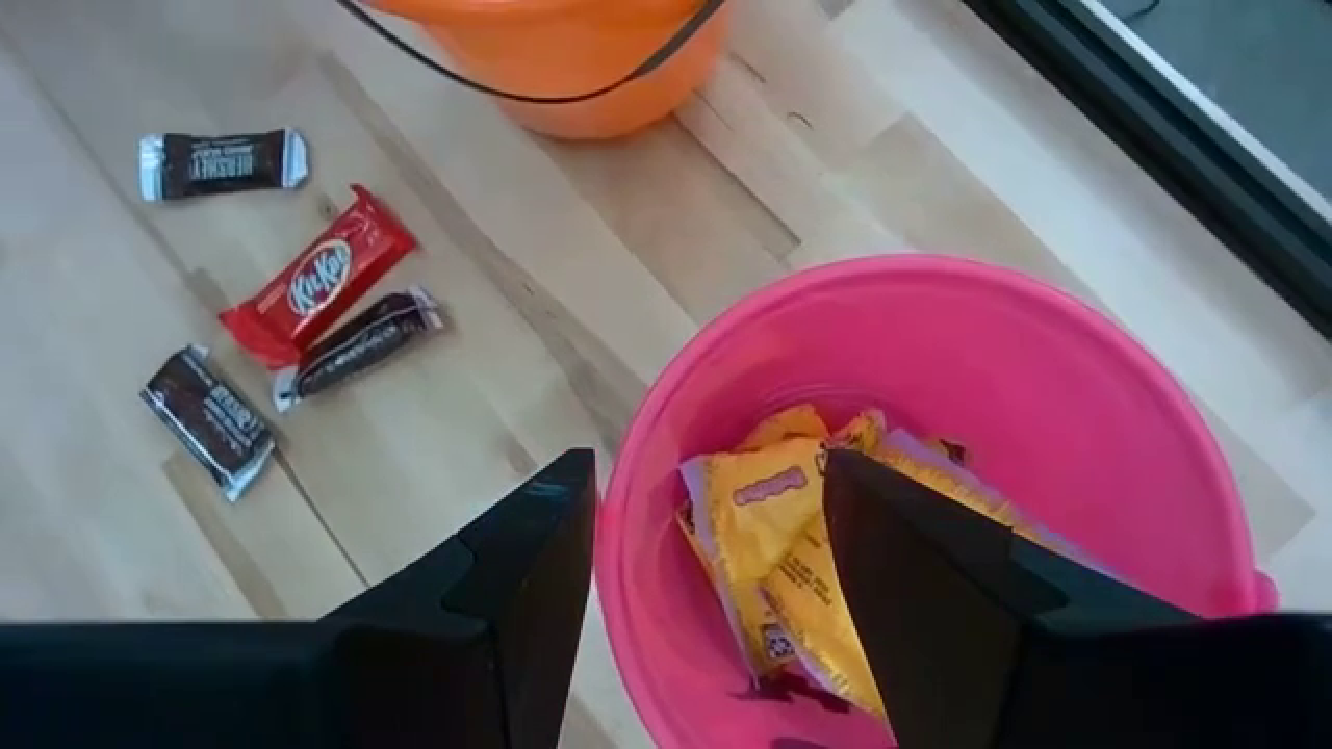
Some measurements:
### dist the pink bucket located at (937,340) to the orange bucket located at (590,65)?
approx. 12.9 cm

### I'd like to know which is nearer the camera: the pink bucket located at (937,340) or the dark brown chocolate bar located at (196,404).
the pink bucket

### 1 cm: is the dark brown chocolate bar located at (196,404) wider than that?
yes

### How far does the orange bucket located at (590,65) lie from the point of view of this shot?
approx. 20.1 cm

